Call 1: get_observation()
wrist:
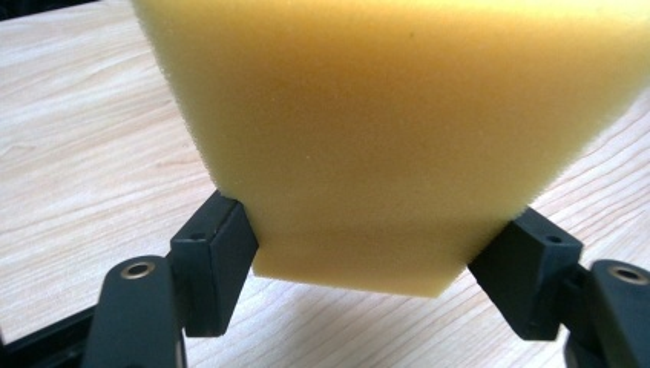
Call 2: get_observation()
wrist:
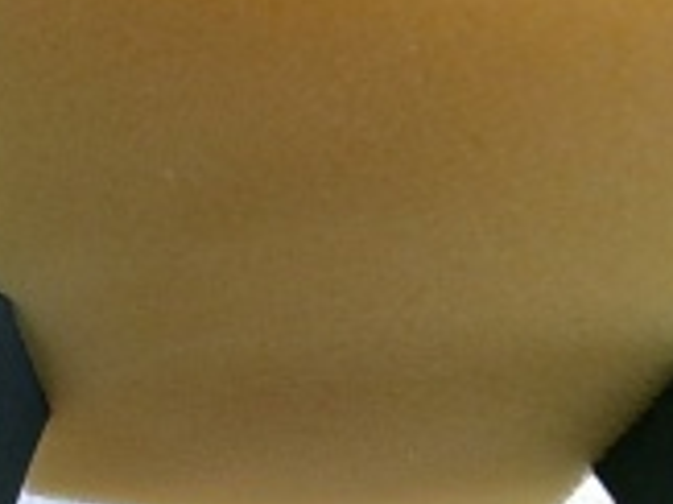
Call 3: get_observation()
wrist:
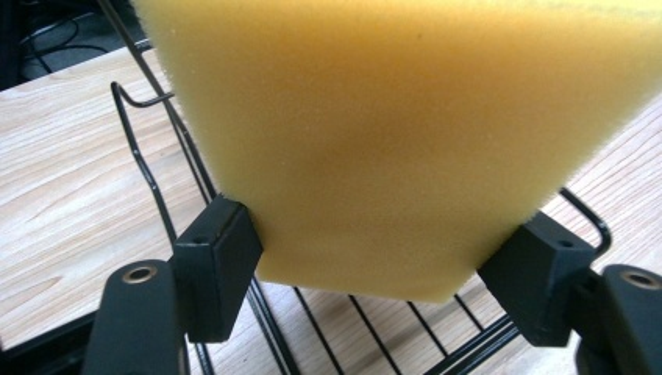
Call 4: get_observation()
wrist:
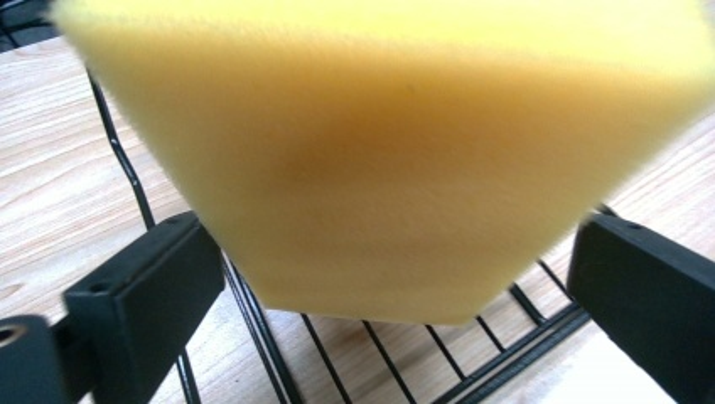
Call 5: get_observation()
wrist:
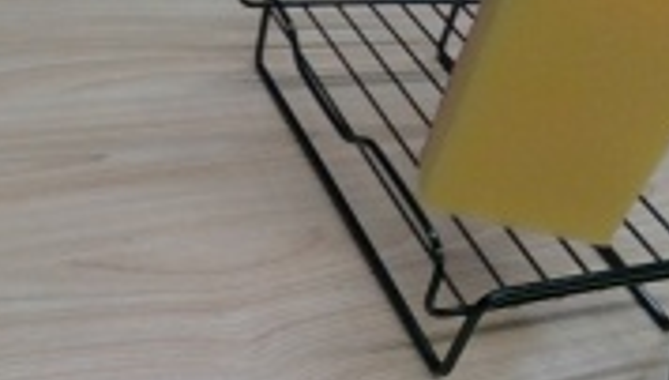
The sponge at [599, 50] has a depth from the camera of 26.0cm.
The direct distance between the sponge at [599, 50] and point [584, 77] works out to 1.0cm.
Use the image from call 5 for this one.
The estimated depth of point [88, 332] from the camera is 26.4cm.
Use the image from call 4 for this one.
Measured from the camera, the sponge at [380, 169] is 4.7cm away.
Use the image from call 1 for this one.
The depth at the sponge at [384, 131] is 5.0cm.
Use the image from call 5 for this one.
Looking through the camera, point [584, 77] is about 26.7cm away.
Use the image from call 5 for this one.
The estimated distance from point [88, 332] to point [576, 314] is 18.9cm.
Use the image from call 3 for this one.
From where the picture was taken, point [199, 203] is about 19.9cm away.
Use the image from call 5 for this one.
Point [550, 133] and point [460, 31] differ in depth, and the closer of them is point [550, 133].
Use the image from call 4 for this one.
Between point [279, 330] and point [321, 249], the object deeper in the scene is point [279, 330].
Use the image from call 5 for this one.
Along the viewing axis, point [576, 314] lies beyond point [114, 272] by 4.4cm.
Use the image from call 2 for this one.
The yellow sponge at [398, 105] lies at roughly 5.3cm from the camera.
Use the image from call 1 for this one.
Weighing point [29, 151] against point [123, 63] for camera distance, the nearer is point [29, 151].
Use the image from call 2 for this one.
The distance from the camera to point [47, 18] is 4.8cm.
